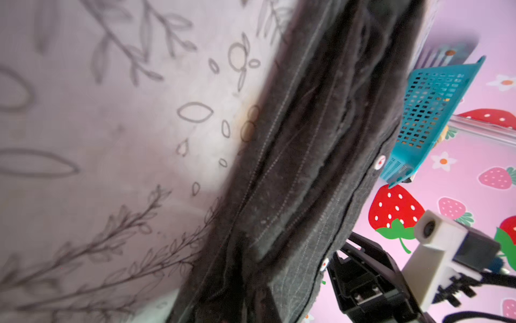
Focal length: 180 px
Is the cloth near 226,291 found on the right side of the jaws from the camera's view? No.
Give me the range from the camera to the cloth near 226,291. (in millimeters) 82
